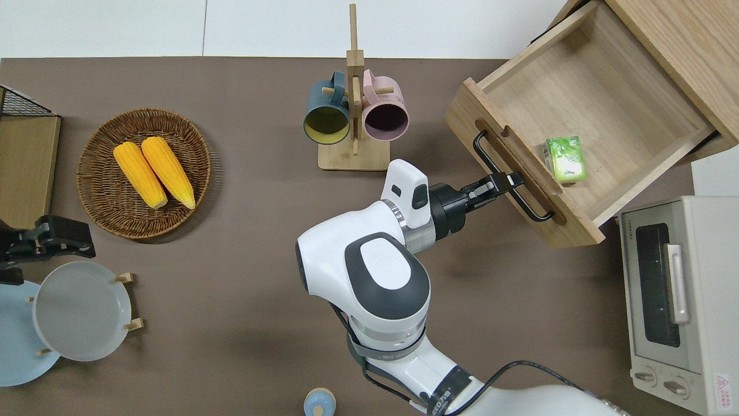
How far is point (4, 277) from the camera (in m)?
0.486
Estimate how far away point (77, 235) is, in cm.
47.4
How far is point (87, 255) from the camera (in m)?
0.506
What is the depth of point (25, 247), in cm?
42.7
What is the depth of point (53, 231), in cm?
43.0
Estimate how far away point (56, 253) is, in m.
0.460
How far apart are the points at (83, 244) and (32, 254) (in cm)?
4.7
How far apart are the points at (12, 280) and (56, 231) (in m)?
0.137
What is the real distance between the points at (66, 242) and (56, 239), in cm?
1.8
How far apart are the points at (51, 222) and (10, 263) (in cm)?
6.1
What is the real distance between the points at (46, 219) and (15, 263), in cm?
6.1
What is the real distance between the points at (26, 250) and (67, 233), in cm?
4.1
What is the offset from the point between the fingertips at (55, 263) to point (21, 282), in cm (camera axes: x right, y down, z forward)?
-3.6, 2.3, -1.0
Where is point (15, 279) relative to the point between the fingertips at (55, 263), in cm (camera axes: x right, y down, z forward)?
-3.7, 1.8, -1.6
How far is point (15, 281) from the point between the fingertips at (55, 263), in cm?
4.4
